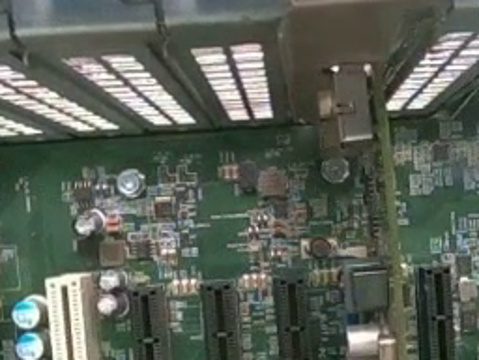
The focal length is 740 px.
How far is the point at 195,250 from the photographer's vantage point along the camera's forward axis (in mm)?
214

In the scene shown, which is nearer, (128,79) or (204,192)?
(128,79)

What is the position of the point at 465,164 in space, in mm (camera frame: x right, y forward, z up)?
(65, 209, 5)

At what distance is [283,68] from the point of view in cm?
13.7

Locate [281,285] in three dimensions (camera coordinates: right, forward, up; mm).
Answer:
(12, 207, -30)

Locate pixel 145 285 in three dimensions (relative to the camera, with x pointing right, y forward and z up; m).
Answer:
(-0.026, 0.212, -0.030)

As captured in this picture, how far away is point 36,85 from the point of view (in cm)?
14.2

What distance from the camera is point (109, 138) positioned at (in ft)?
0.71

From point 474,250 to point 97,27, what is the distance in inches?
5.43

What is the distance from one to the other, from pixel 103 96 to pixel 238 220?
0.227ft

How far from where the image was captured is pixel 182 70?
0.442 ft

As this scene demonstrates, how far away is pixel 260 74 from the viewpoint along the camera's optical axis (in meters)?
0.14

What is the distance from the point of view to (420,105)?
193 millimetres

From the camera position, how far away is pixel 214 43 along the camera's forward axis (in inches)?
4.67

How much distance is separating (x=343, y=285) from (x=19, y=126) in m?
0.09

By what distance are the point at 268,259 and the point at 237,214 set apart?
0.02 m

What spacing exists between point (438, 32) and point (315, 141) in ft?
0.32

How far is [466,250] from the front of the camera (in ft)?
0.68

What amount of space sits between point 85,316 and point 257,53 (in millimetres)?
107
